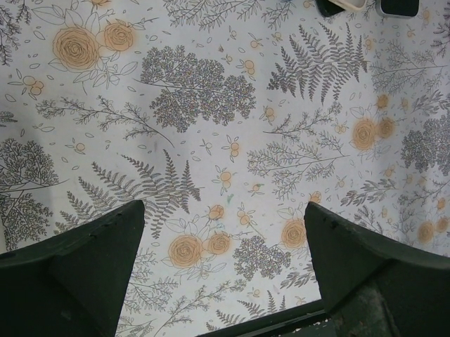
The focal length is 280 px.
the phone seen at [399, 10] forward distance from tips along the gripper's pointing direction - 32.7 cm
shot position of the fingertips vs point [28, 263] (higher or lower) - higher
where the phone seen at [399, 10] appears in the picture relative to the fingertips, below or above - above
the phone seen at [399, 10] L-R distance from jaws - 23.6 cm right
